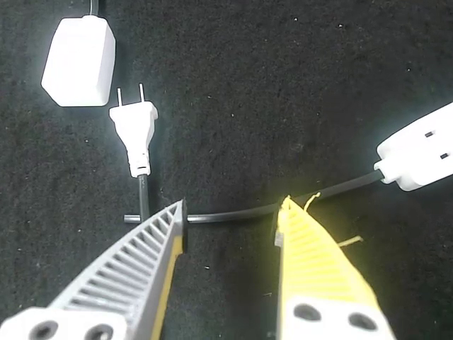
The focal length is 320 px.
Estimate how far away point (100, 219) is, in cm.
17.3
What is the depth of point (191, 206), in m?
0.17
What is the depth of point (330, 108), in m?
0.19
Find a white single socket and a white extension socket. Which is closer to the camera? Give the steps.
White single socket: at (80, 60), depth ≈ 18.5 cm
White extension socket: at (417, 156), depth ≈ 15.6 cm
Depths: 15.6 < 18.5
Answer: white extension socket
